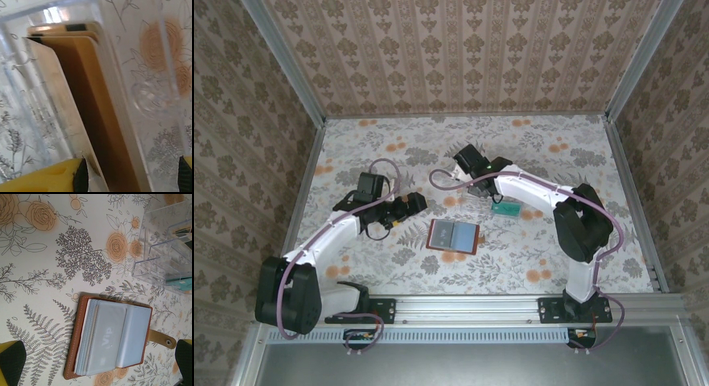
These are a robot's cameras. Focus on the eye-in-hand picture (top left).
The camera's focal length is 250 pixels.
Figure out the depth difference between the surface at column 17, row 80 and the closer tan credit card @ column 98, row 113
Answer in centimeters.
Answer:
roughly 7.6 centimetres
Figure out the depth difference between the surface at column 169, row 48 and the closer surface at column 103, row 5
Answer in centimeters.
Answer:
roughly 3.4 centimetres
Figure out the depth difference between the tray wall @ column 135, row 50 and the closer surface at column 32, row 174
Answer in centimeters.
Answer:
roughly 10.8 centimetres
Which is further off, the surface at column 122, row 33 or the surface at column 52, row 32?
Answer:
the surface at column 122, row 33
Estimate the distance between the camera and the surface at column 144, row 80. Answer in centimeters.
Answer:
roughly 20.2 centimetres
